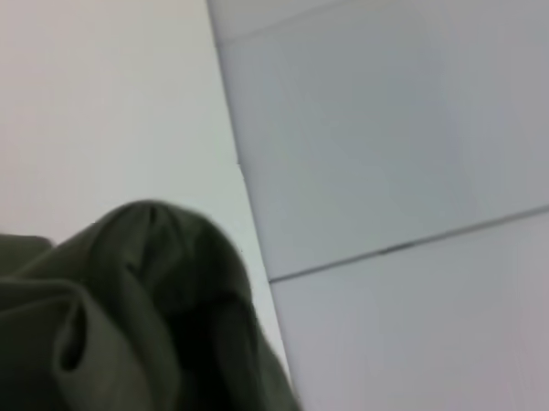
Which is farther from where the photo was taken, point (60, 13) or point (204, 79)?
point (204, 79)

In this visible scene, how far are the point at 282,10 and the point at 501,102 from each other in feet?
1.061

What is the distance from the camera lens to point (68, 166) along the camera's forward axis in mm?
336

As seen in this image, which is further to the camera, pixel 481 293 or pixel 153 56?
pixel 481 293

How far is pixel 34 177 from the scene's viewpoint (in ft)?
0.985

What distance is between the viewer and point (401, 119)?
71.2 centimetres

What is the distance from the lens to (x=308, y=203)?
0.727 metres

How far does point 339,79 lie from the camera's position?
74.8 centimetres

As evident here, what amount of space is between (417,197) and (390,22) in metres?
0.241

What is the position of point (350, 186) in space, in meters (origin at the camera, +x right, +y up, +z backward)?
(0.097, 0.024, -0.713)

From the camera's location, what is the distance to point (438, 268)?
0.661m

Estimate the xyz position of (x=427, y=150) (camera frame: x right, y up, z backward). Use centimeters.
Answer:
(18.8, 6.8, -69.4)

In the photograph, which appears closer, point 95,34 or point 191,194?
point 95,34

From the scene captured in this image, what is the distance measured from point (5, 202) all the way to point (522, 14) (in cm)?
65.4

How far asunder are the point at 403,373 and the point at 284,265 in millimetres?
193

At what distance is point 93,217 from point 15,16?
0.412 ft

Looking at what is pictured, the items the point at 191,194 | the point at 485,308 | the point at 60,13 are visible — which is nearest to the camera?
the point at 60,13

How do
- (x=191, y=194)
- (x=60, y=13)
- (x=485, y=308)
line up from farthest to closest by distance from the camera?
(x=485, y=308), (x=191, y=194), (x=60, y=13)

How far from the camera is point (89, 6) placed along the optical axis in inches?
17.06

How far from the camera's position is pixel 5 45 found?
31.0cm

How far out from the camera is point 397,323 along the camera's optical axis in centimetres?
66.4

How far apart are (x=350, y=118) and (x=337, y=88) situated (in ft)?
0.155

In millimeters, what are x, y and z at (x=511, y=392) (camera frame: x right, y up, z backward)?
(258, -204, -616)
